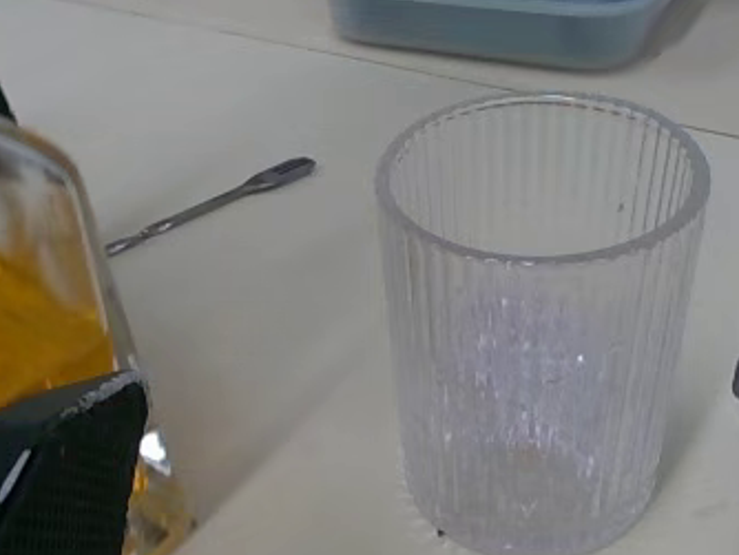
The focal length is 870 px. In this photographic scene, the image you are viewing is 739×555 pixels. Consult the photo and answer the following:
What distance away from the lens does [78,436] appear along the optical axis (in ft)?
0.26

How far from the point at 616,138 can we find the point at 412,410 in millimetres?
78

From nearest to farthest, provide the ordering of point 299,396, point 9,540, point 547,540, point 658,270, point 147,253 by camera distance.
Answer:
point 9,540
point 658,270
point 547,540
point 299,396
point 147,253

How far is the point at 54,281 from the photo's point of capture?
0.18 m

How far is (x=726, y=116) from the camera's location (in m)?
0.37

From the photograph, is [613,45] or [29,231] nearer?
[29,231]

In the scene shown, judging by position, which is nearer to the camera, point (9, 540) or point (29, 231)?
point (9, 540)

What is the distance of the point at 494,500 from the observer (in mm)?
201

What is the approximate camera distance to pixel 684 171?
0.602 feet

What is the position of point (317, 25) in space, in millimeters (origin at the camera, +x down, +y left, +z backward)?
(-143, 30, -502)

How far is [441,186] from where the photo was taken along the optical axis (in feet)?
0.70

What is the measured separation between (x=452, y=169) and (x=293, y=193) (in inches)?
6.00

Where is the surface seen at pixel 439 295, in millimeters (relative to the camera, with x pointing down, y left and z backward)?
(4, -13, -172)

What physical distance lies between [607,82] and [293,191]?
0.16 meters

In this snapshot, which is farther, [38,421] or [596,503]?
[596,503]

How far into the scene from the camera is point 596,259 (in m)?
0.16

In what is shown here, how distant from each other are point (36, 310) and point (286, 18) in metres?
0.37

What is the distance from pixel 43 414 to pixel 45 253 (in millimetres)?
104

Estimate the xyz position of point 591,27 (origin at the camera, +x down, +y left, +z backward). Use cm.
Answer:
(-11.4, -10.1, -40.5)

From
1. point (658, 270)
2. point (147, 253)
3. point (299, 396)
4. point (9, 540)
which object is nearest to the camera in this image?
point (9, 540)

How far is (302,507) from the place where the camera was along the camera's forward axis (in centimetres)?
23.2

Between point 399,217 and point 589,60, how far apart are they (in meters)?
0.27

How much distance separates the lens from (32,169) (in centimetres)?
16.9
